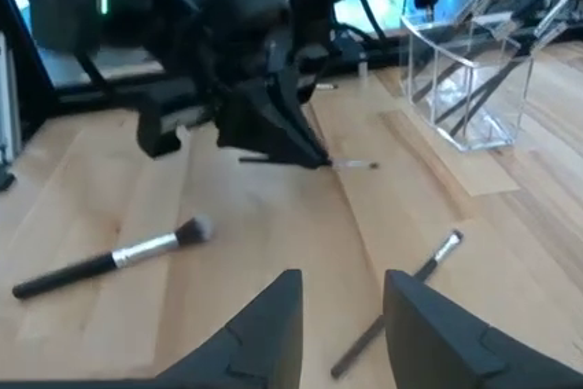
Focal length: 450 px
> How far laterally do the gripper fingers have to travel to be aligned with the holder @ (465, 63)? No need to be exact.
right: 120 mm
> How far laterally do the gripper fingers have to travel to be aligned with the black handle @ (99, 264)? No need to be exact.
left: 155 mm
> How far laterally do the gripper fingers have to travel to be aligned with the silver ferrule @ (154, 246)? No need to be exact.
left: 121 mm
> How far laterally do the gripper fingers have to travel to be aligned with the brush @ (191, 235)? No need to be exact.
left: 95 mm
> How far must you still advance to be level with the holder @ (465, 63)? No need to be exact.
285 mm
> Distance the end effector must still advance to draw even with the black handle @ (99, 264)? No need to be exact.
184 mm
